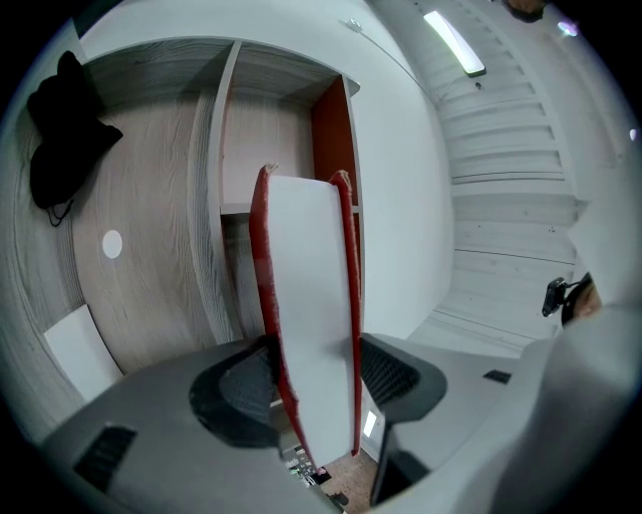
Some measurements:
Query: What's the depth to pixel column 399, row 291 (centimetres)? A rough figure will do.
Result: Around 59 centimetres.
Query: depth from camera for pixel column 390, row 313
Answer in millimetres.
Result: Depth: 577 millimetres.
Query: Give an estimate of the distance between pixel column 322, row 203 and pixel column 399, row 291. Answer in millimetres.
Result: Best guess: 635 millimetres.
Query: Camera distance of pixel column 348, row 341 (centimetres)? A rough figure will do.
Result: 9 centimetres from the camera.
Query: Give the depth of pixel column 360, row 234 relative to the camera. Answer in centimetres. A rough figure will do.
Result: 24 centimetres or so.
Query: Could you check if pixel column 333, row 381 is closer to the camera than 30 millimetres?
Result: no
